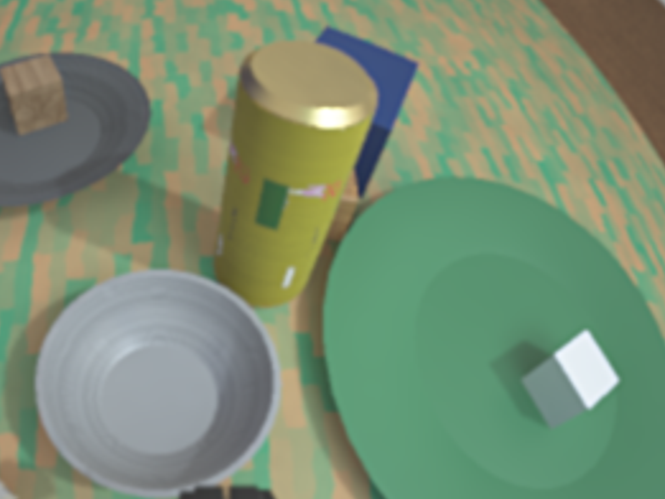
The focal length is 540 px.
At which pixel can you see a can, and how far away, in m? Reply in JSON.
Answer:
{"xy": [286, 166], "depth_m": 0.199}

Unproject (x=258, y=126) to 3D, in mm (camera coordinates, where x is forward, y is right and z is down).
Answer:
(190, -25, -45)

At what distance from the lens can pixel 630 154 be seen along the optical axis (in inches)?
20.10

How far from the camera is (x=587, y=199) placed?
0.432 meters

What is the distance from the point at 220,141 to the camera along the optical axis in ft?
1.154

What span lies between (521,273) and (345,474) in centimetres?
18.5

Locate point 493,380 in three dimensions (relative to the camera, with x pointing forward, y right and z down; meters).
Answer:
(0.294, 0.094, 0.071)

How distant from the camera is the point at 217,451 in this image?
219 millimetres

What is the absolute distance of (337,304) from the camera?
0.280 m

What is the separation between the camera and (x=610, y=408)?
0.308 m

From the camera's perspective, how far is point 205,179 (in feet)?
1.076

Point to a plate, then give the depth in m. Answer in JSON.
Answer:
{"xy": [459, 398], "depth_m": 0.281}

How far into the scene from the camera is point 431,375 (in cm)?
28.4

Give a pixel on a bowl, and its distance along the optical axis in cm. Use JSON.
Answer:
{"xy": [159, 383], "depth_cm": 24.0}
